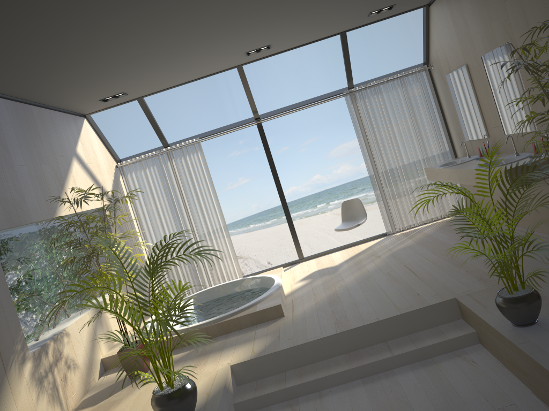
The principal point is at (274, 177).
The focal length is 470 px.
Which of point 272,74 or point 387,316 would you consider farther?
point 272,74

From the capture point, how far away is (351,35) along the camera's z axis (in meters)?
16.4

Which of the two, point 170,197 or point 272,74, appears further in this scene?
point 272,74

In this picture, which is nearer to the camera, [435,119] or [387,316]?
[387,316]

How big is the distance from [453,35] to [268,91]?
11.7 metres

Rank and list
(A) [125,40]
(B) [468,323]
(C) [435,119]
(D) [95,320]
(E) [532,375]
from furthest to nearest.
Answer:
(C) [435,119], (D) [95,320], (A) [125,40], (B) [468,323], (E) [532,375]

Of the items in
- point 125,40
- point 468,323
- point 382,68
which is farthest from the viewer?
point 382,68

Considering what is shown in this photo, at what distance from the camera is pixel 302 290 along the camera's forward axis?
5214 millimetres

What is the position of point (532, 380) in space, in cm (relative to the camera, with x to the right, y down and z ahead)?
(142, 113, 262)

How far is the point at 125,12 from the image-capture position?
3.38 meters

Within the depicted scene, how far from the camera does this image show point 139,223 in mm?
6651

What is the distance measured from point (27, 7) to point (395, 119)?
480 centimetres

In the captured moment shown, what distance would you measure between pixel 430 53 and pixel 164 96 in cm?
1164

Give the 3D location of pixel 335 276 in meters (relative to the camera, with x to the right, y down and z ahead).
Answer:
(0.69, 1.13, 5.37)

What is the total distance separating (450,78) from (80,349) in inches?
200

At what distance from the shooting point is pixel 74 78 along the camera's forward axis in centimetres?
449

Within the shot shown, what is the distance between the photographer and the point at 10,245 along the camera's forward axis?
3.82m

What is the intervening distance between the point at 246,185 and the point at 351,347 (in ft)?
43.6

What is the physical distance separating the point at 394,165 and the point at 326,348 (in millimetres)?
3428

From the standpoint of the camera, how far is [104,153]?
631 cm

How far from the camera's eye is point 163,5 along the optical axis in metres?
3.46

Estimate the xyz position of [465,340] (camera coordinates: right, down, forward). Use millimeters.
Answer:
(1368, 1173, 3398)

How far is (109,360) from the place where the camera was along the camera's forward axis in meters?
4.57
